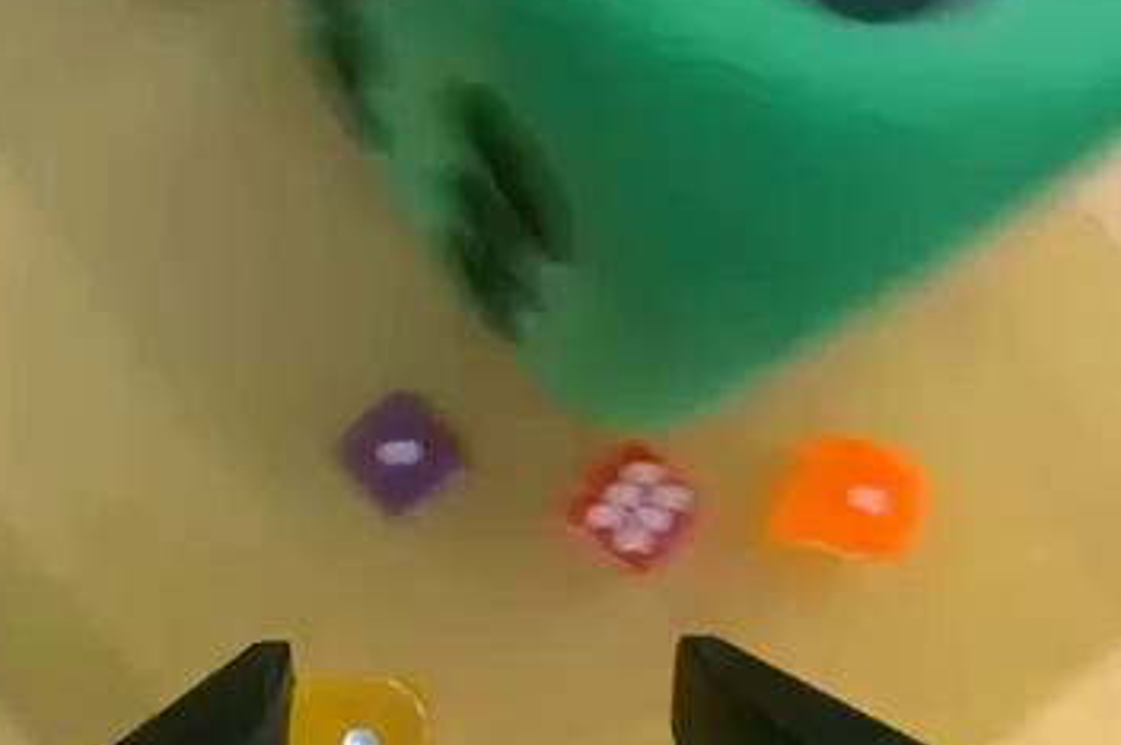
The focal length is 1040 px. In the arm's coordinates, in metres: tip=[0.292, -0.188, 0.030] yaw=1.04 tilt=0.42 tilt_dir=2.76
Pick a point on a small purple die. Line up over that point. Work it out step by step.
Small purple die: pixel (402, 453)
Going straight down, the gripper lands at: (502, 670)
Gap right in the image ~ -0.014 m
Gap up in the image ~ 0.031 m
Image right, in the arm's axes = (cos(yaw), sin(yaw)) = (cos(1.04), sin(1.04)) = (0.506, 0.862)
Image up, in the arm's axes = (-sin(yaw), cos(yaw)) = (-0.862, 0.506)
Move = gap right * image right + gap up * image up = -0.014 * (0.506, 0.862) + 0.031 * (-0.862, 0.506) = (-0.034, 0.004) m
New position = tip + move = (0.292, -0.188) + (-0.034, 0.004) = (0.258, -0.184) m
Length of the move = sqrt((-0.034)**2 + 0.004**2) = 0.034 m
Lined up before the move (within 0.02 m)? 0.034 >= 0.02, so no
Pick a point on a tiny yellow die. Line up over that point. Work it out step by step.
Tiny yellow die: pixel (367, 708)
Going straight down, the gripper lands at: (502, 670)
Gap right in the image ~ -0.019 m
Gap up in the image ~ -0.004 m
Image right, in the arm's axes = (cos(yaw), sin(yaw)) = (cos(1.04), sin(1.04)) = (0.506, 0.862)
Image up, in the arm's axes = (-sin(yaw), cos(yaw)) = (-0.862, 0.506)
Move = gap right * image right + gap up * image up = -0.019 * (0.506, 0.862) + (-0.004) * (-0.862, 0.506) = (-0.006, -0.018) m
New position = tip + move = (0.292, -0.188) + (-0.006, -0.018) = (0.286, -0.206) m
Length of the move = sqrt((-0.006)**2 + (-0.018)**2) = 0.019 m
Lined up before the move (within 0.02 m)? 0.019 < 0.02, so yes
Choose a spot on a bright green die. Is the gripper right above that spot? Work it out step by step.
Bright green die: pixel (702, 141)
Going straight down, the gripper lands at: (502, 670)
Gap right in the image ~ 0.013 m
Gap up in the image ~ 0.045 m
Image right, in the arm's axes = (cos(yaw), sin(yaw)) = (cos(1.04), sin(1.04)) = (0.506, 0.862)
Image up, in the arm's axes = (-sin(yaw), cos(yaw)) = (-0.862, 0.506)
Move = gap right * image right + gap up * image up = 0.013 * (0.506, 0.862) + 0.045 * (-0.862, 0.506) = (-0.032, 0.034) m
New position = tip + move = (0.292, -0.188) + (-0.032, 0.034) = (0.260, -0.154) m
Length of the move = sqrt((-0.032)**2 + 0.034**2) = 0.047 m
Lined up (within 0.02 m)? 0.047 >= 0.02, so no
